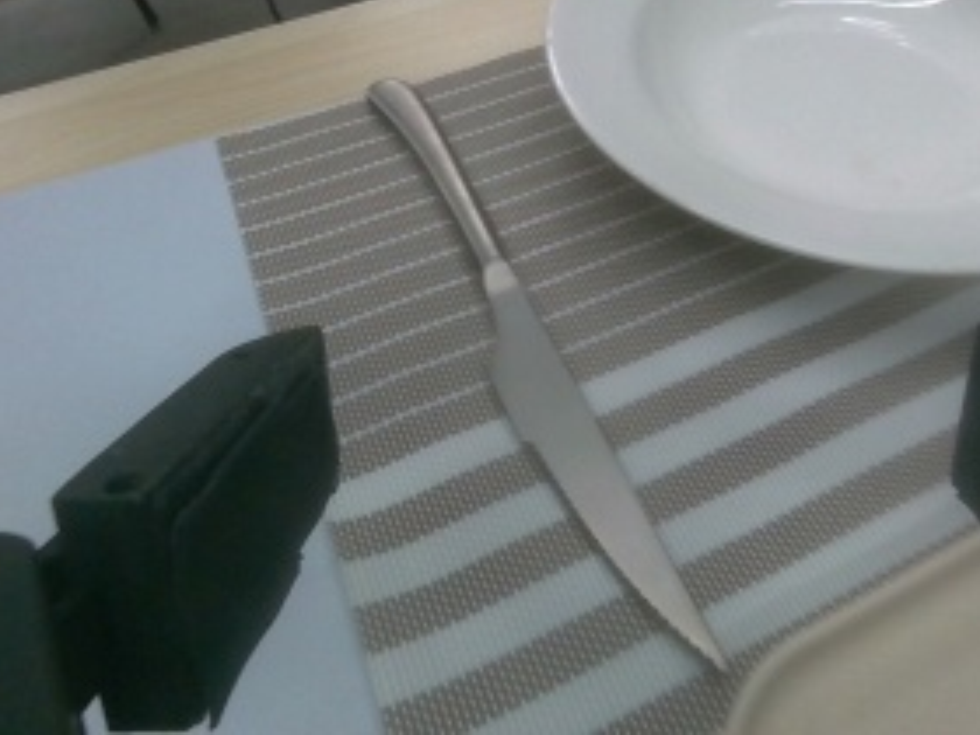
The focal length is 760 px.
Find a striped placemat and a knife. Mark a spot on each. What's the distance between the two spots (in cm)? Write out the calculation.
Striped placemat: at (806, 369), depth: about 21.2 cm
Knife: at (547, 376), depth: about 21.1 cm
Difference across the image: about 7.2 cm
Depth difference = 21.2 - 21.1 = 0.1 cm
Total distance = sqrt(difference across the image^2 + depth difference^2) = sqrt(7.2^2 + 0.1^2) = 7.2 cm
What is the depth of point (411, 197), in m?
0.256
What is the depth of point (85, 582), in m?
0.062
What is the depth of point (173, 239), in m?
0.246
